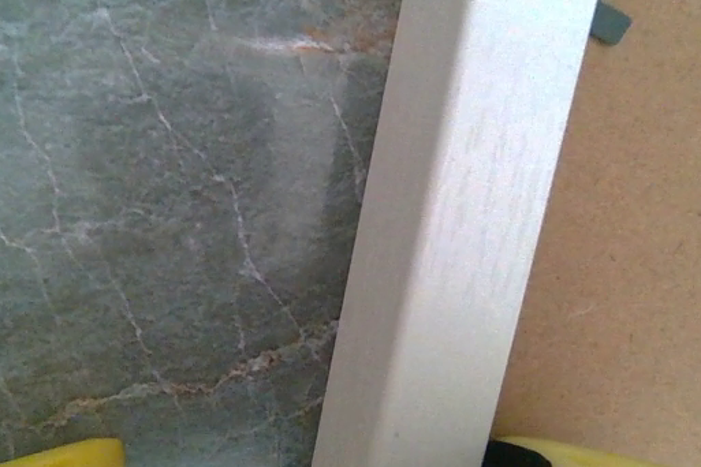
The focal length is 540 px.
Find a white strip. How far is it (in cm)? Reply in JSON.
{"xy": [500, 0], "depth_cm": 6.8}
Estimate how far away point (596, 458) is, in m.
0.077
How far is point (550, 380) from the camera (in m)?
0.112
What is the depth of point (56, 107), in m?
0.080
